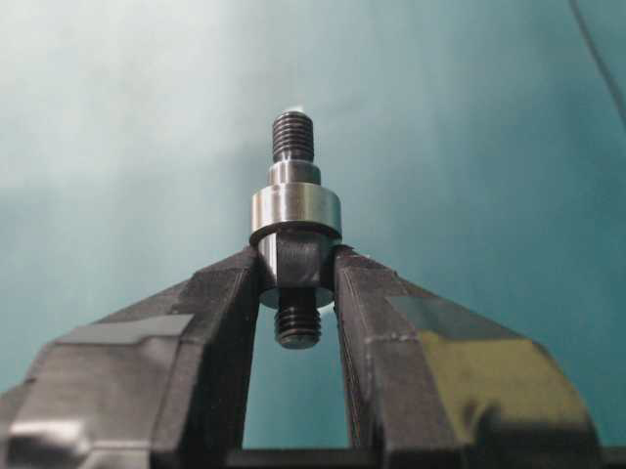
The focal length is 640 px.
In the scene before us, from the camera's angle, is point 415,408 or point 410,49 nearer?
point 415,408

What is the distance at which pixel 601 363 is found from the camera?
252mm

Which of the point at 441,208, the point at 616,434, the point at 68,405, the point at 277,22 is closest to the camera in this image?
the point at 68,405

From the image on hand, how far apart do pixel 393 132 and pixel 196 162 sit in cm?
9.9

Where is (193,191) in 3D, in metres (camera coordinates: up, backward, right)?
(0.026, -0.311, -0.057)

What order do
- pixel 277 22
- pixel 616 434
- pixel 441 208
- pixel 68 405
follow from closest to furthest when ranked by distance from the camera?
pixel 68 405 → pixel 616 434 → pixel 441 208 → pixel 277 22

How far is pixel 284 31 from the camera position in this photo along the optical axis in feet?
1.156

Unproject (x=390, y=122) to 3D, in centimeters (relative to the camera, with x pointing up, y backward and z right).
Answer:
(6.0, -31.7, 4.1)

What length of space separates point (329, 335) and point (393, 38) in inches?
6.69

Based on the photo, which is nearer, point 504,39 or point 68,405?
point 68,405

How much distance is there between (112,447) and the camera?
0.206 feet

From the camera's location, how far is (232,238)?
0.970 feet

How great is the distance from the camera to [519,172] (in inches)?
11.66

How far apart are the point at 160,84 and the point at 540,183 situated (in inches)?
7.97

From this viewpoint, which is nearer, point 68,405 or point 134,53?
point 68,405

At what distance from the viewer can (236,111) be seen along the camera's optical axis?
33.0cm

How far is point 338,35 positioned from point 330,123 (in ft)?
0.193

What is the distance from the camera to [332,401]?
0.842 ft

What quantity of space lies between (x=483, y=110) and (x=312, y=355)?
5.86 inches

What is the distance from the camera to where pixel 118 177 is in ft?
1.049

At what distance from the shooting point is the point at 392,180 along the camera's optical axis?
11.87 inches

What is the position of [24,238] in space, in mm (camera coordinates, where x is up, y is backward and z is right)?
(2, -309, -138)
